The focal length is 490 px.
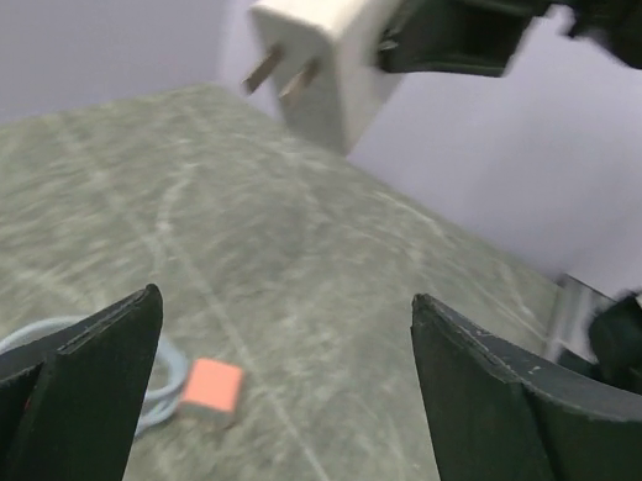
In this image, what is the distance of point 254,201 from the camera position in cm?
64.4

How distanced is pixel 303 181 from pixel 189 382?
0.41 metres

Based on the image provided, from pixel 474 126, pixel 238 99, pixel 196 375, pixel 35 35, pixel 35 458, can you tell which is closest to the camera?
pixel 35 458

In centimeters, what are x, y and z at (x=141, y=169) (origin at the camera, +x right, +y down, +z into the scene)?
(-23.3, -9.2, 61.8)

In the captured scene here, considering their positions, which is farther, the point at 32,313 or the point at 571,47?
the point at 571,47

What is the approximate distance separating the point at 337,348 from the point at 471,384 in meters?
0.40

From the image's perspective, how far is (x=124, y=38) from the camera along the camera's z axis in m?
0.70

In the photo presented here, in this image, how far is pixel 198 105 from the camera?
2.660 ft

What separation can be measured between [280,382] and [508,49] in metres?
0.33

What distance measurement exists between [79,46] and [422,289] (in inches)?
22.11

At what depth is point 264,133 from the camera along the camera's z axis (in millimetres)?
806

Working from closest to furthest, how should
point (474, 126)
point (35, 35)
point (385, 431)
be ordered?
point (385, 431) < point (35, 35) < point (474, 126)

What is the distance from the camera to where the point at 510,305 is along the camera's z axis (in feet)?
2.11

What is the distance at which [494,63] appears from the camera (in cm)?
20.0

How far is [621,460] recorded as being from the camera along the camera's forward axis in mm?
54

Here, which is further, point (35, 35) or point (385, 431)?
point (35, 35)

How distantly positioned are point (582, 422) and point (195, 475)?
34.6 centimetres

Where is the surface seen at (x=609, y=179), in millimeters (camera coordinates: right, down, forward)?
(390, -83, 663)

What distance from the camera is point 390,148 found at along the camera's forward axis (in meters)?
0.79

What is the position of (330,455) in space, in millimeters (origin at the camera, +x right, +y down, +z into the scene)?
(7, 177, 395)

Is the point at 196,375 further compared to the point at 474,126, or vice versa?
the point at 474,126

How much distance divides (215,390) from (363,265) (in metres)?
0.28

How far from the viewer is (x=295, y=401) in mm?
424
